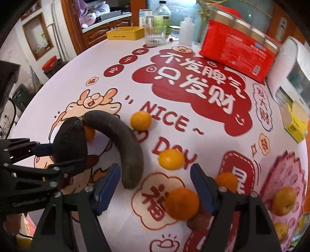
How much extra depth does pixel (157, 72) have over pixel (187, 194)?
5.7in

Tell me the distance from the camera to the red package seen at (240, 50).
9.2in

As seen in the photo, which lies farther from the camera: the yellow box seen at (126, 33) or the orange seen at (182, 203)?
the yellow box

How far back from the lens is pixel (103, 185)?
3.1in

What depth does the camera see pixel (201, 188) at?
3.3in

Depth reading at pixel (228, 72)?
11.7in

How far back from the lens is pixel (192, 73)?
10.8in

